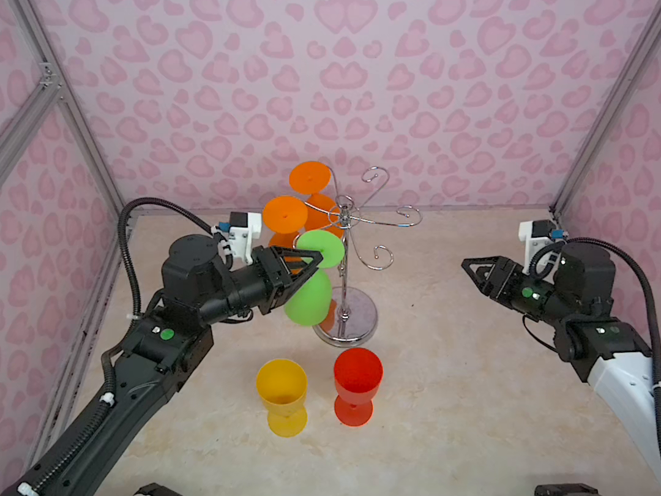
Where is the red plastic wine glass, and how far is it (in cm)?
(357, 373), 76.4 cm
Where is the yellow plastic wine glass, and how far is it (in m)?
(282, 386), 0.796 m
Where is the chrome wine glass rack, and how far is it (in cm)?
(347, 323), 101.4 cm
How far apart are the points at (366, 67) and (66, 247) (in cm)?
76.9
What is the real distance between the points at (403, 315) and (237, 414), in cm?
41.3
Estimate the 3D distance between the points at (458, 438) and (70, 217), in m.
0.943
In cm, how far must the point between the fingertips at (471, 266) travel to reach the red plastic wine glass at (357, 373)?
26.9
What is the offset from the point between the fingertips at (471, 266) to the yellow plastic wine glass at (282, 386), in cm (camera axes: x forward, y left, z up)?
0.4, 32.7, -21.0
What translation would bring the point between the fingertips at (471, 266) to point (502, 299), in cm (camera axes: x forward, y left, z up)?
-9.7, -1.4, -4.7
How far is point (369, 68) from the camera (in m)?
0.973
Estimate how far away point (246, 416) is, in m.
0.883
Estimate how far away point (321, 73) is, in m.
0.976
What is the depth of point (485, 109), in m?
1.039
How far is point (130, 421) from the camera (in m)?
0.553
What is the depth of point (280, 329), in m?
1.005
